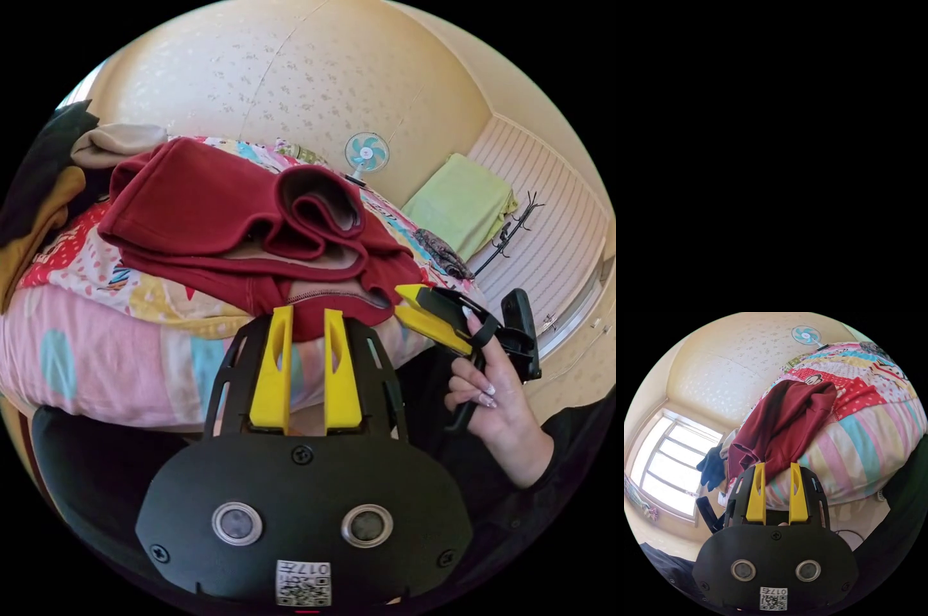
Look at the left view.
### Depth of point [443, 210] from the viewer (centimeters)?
178.1

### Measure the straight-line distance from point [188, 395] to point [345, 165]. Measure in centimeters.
230.4

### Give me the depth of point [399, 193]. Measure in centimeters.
205.0

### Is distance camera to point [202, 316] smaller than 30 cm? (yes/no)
Yes.

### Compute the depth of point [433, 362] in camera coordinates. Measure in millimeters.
434

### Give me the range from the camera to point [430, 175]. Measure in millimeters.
1814

